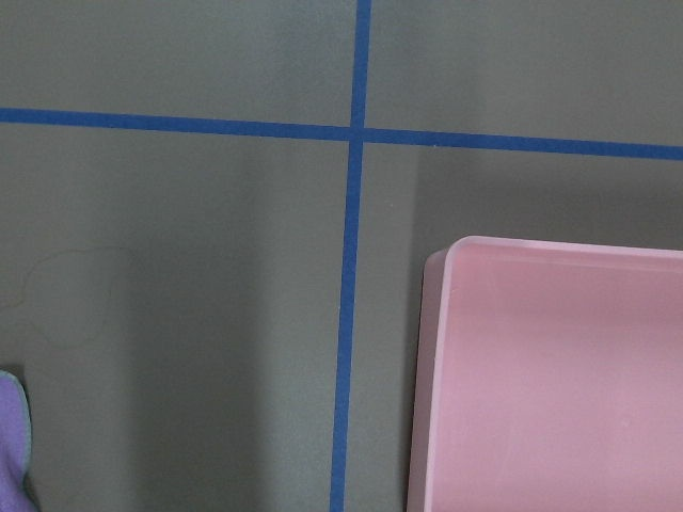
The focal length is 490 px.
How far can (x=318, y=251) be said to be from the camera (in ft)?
1.160

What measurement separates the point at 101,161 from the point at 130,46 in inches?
3.29

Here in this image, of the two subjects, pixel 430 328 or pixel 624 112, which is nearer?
pixel 430 328

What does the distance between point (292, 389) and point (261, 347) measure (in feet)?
0.125

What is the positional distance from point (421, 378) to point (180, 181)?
0.214 meters

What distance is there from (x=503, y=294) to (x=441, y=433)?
0.359 feet

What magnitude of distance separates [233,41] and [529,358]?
1.018 ft

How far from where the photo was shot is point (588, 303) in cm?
35.6

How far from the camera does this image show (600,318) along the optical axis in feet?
1.168

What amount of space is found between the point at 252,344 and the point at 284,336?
2.4 centimetres

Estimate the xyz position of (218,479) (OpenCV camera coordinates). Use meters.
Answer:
(-0.090, 0.162, 0.355)

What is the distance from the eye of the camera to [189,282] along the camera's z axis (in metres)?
0.352

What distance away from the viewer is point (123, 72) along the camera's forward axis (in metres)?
0.347

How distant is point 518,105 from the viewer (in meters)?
0.355

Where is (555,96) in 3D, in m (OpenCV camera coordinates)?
(0.153, -0.114, 0.355)

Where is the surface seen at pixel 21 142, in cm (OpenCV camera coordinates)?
(-22.6, -7.9, 34.7)

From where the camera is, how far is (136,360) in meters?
0.352

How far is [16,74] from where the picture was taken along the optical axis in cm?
34.5

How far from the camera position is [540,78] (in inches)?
13.97

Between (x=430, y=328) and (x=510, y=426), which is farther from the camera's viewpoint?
(x=510, y=426)
